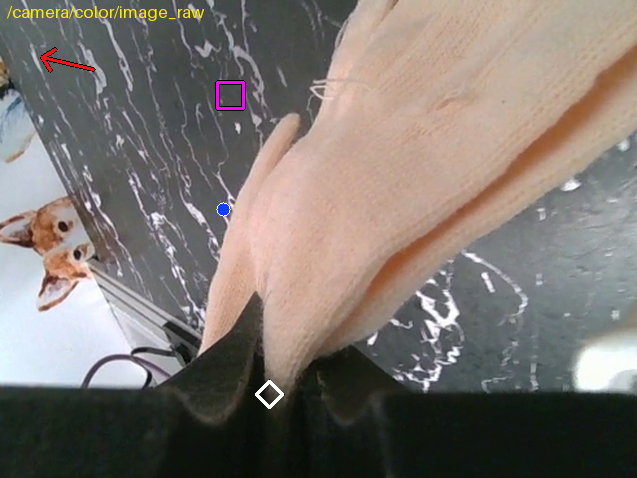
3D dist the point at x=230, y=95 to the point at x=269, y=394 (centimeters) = 24.8
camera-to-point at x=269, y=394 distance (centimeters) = 7.3
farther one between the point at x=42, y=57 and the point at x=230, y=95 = point at x=42, y=57
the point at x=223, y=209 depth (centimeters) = 37.1
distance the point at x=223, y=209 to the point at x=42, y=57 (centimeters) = 25.8
